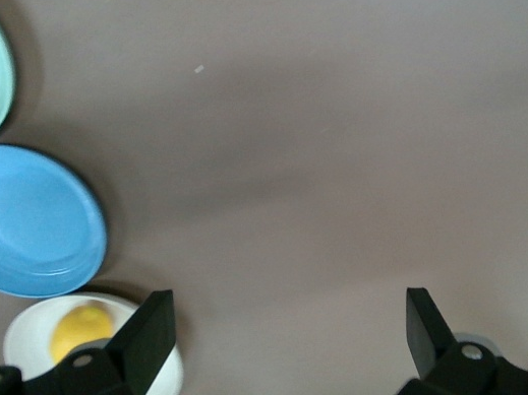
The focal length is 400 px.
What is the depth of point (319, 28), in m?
0.396
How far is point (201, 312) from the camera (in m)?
0.523
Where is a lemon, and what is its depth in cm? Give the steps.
Position in the image: (80, 330)
Edges: (50, 342), (108, 314)
Span in the image = √((108 - 50)² + (342 - 314)²) = 64 px
Actual span ≈ 7.7 cm
Distance from the camera = focal length × actual span / span in the image = 400 × 7.7 / 64 = 48.1 cm
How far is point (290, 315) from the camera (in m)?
0.520
